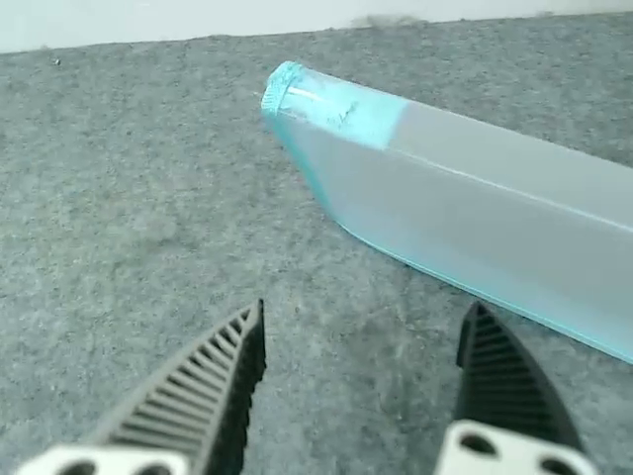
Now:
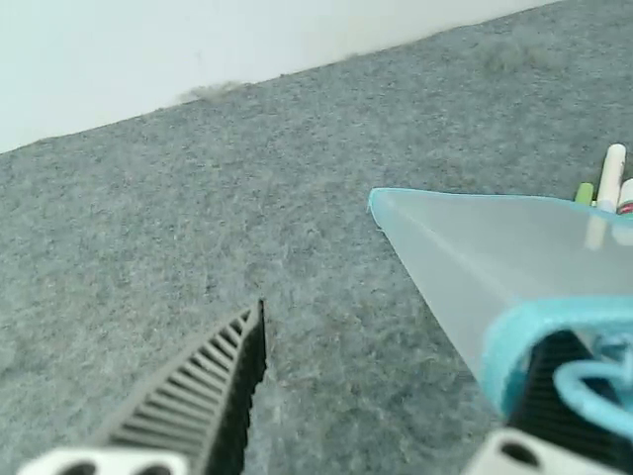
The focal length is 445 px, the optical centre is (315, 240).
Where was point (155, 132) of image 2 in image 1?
[322, 51]
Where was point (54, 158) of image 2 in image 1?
[225, 57]
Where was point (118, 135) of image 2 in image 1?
[287, 47]
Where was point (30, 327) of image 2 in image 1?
[186, 208]
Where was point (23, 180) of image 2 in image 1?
[195, 71]
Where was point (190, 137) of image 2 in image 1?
[355, 65]
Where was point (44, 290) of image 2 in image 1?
[203, 178]
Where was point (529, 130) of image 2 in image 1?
out of view
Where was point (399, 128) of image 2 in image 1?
[581, 105]
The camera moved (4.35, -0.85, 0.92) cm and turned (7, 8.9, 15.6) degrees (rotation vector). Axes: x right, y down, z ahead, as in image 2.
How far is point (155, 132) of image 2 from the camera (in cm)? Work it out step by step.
In image 1: (322, 51)
Lens distortion: small
Corrected for the turn = (322, 51) rotated by (-7, -8.9, -15.6) degrees = (212, 123)
Shift in x = 212 − 155 = 57 px
Pixels from centre = 212 − 315 = -103 px
Depth = (focal length × move right − pixels from centre × move ahead) ÷ shift = (445 × 4.35 − (-103) × 0.92) ÷ 57 = (1935.75 − (-94.76)) ÷ 57 = 2030.51 ÷ 57 = 35.6 cm
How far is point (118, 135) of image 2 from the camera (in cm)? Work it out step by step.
In image 1: (287, 47)
Lens distortion: small
Corrected for the turn = (287, 47) rotated by (-7, -8.9, -15.6) degrees = (176, 127)
Shift in x = 176 − 118 = 58 px
Pixels from centre = 176 − 315 = -139 px
Depth = (focal length × move right − pixels from centre × move ahead) ÷ shift = (445 × 4.35 − (-139) × 0.92) ÷ 58 = (1935.75 − (-127.88)) ÷ 58 = 2063.63 ÷ 58 = 35.6 cm
